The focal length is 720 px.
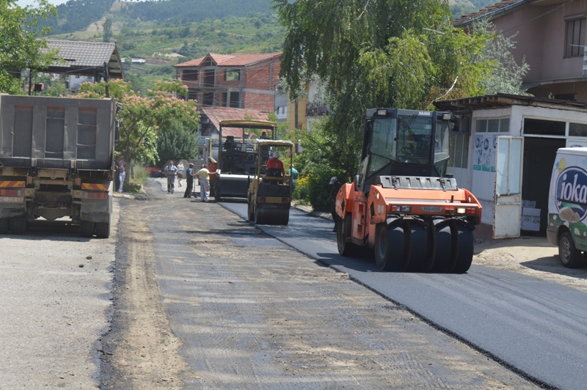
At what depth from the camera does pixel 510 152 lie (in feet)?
55.9

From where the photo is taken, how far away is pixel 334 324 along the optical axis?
27.3ft

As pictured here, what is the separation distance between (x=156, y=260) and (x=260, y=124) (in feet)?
56.9

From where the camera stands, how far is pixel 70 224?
18328 millimetres

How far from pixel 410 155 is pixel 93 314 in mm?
7259

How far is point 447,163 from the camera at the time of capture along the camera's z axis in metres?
13.9

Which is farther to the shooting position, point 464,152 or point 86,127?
point 464,152

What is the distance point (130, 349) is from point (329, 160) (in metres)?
20.7

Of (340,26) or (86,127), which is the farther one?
(340,26)

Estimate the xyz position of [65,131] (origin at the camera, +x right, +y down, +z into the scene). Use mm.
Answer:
(-5004, -1394, 15922)

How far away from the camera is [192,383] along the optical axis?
19.7 ft

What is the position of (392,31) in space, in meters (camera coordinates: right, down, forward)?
(2.91, -4.81, 21.36)

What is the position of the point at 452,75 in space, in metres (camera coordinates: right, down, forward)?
(4.63, -3.47, 21.11)

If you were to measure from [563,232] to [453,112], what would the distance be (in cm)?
588

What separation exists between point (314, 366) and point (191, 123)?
33353mm

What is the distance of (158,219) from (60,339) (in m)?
15.4

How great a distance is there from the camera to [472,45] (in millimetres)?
21266

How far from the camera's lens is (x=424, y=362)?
6.77 m

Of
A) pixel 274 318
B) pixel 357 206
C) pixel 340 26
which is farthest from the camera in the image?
pixel 340 26

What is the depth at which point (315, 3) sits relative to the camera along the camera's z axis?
2116 cm

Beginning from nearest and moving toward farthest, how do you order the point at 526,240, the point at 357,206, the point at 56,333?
the point at 56,333, the point at 357,206, the point at 526,240

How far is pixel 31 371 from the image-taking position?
5.97 metres
